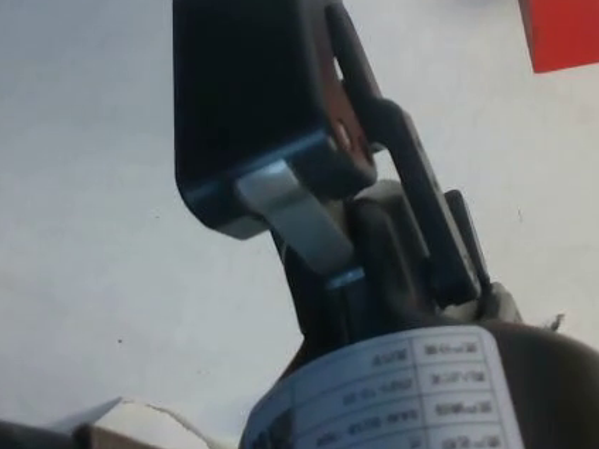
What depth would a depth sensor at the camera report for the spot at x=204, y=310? approx. 55 centimetres
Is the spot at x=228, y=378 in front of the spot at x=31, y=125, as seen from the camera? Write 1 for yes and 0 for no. 0
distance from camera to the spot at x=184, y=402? approx. 65 centimetres
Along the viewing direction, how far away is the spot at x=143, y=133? approx. 42 centimetres
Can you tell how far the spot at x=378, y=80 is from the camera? approx. 39 centimetres
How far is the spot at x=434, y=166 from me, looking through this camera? approx. 44 centimetres
